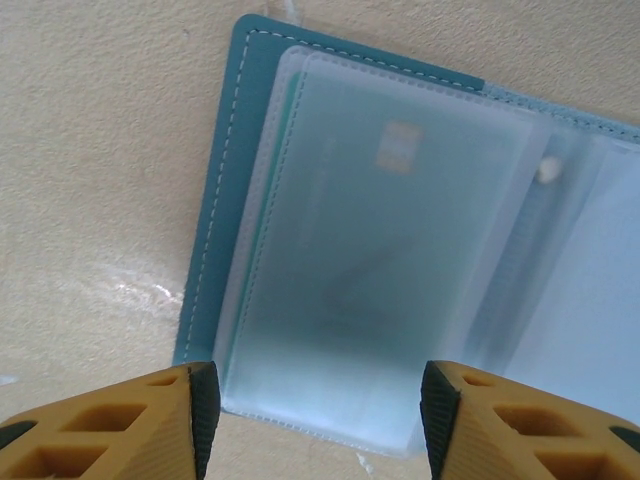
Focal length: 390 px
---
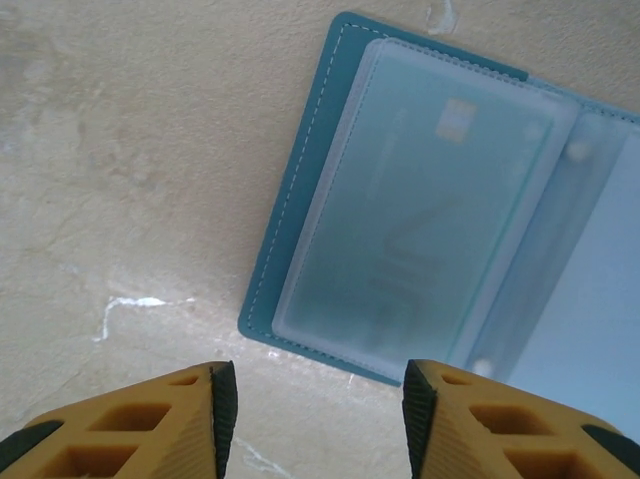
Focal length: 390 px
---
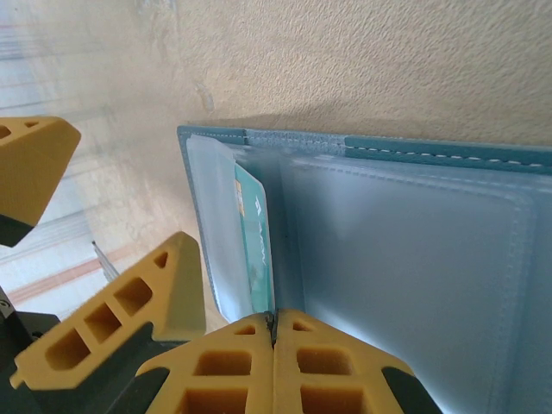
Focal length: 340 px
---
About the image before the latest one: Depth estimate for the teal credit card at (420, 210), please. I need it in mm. ~118 mm.
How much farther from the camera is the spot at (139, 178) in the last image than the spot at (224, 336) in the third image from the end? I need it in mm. 142 mm.
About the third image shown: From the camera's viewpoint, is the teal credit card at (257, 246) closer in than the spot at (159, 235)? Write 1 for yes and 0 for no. 1
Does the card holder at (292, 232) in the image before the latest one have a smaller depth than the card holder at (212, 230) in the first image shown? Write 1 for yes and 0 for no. 0
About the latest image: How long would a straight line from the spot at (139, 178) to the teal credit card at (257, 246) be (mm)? ~174 mm.
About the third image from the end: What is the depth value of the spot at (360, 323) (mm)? ~104 mm.
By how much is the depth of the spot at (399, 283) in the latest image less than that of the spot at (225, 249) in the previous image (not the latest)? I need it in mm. 45 mm.
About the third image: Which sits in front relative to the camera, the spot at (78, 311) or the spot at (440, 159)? The spot at (440, 159).
